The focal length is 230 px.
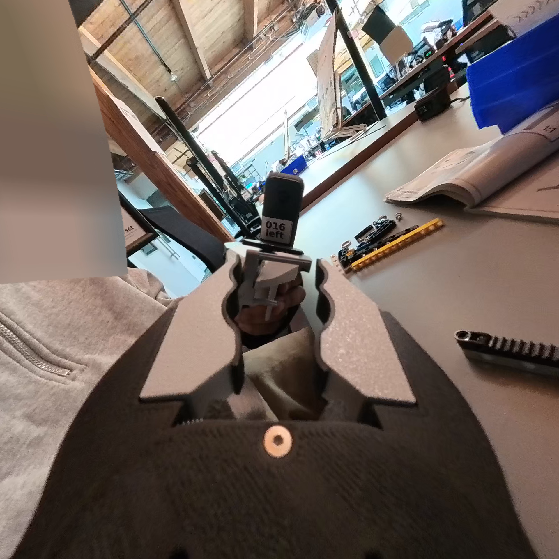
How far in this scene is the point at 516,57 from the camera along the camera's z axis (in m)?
0.23

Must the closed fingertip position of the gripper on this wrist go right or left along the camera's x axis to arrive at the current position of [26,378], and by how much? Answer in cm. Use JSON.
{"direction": "left", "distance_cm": 17.2}

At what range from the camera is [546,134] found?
8.15 inches

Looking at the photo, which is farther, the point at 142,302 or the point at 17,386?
the point at 142,302

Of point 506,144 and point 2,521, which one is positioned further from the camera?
point 506,144

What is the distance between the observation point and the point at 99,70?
3.12 meters

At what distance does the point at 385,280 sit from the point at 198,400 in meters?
0.22

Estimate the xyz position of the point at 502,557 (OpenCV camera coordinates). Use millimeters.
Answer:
(35, 44, 37)

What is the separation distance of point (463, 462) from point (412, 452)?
1.3 centimetres

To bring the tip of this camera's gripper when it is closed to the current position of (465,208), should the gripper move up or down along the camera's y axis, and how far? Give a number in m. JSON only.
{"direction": "up", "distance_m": 0.058}

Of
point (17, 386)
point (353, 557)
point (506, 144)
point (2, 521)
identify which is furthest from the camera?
point (506, 144)

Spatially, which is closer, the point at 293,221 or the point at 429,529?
the point at 429,529

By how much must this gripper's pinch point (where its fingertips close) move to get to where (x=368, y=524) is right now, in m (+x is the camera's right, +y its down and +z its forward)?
(0.015, 0.056, -0.113)

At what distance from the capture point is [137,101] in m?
4.13

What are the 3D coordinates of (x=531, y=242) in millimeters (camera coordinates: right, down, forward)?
(179, -26, 167)

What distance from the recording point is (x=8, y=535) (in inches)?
4.19

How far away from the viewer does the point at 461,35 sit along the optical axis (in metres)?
1.66

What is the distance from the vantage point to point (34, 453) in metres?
0.14

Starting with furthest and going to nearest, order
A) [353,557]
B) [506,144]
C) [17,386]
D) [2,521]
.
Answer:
[506,144] > [17,386] > [2,521] > [353,557]

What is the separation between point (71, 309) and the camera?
0.22m

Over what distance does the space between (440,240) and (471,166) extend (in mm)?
81

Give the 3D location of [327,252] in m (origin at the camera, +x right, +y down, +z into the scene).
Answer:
(0.079, -0.045, 0.387)

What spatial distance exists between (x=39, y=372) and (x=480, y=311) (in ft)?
1.01

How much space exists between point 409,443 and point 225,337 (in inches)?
2.26

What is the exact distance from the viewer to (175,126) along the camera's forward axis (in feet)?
2.38

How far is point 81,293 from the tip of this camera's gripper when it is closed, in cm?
21.6

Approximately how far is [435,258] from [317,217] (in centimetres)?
41.2
